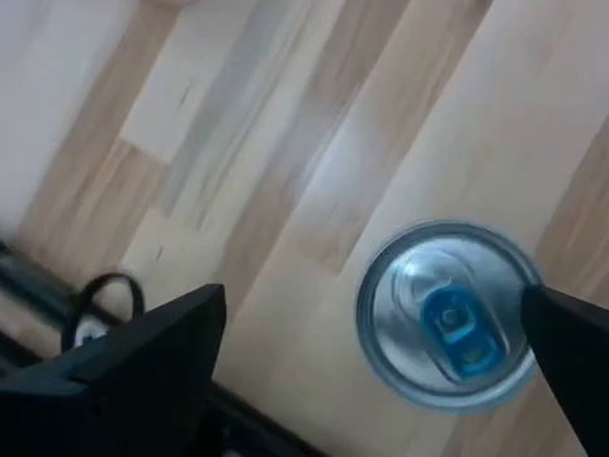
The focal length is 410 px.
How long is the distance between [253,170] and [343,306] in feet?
0.33

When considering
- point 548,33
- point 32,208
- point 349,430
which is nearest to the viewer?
point 548,33

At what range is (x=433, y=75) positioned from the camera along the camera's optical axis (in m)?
0.23

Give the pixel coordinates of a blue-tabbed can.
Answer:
[449,315]

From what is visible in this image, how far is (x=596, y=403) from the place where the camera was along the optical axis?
7.5cm

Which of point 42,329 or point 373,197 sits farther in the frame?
point 42,329

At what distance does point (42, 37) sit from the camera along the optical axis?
297 millimetres

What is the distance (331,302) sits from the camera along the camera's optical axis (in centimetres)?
24.8

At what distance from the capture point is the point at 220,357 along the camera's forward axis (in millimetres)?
268

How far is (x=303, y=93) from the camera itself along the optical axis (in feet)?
0.82

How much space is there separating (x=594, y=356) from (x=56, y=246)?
1.048 feet

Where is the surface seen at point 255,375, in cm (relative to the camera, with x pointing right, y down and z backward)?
(-3.0, 9.3, -26.2)

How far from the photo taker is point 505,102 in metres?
0.22

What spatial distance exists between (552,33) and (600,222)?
4.17 inches

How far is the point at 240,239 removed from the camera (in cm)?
26.3

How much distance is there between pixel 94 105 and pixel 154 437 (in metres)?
0.27

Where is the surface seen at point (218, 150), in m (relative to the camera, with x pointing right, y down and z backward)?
(-0.053, -0.049, -0.265)

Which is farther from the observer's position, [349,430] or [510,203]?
[349,430]
